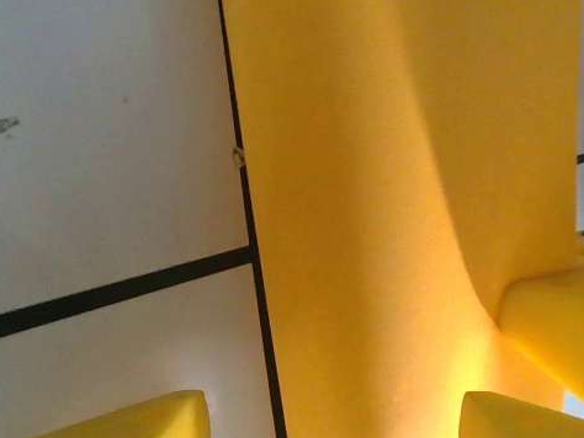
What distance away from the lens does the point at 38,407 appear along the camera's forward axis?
86 millimetres

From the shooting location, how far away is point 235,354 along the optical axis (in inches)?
4.24

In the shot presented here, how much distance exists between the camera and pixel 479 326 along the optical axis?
0.13 meters

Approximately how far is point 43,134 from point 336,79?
0.185 feet

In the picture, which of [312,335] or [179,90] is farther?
[312,335]

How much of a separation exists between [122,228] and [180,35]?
37 mm

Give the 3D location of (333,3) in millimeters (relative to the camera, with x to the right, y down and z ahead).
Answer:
(8, -44, 100)

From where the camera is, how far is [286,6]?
98 millimetres

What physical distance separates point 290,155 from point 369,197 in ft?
0.07

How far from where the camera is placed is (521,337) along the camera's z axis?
0.412 feet

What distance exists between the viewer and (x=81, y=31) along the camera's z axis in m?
0.08

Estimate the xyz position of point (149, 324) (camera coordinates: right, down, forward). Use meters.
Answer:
(-0.027, 0.020, 0.096)

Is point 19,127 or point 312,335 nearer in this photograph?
point 19,127

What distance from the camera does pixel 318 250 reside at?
0.11 metres

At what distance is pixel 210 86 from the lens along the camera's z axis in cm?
9.8

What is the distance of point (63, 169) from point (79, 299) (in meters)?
0.02

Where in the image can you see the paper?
(389, 185)
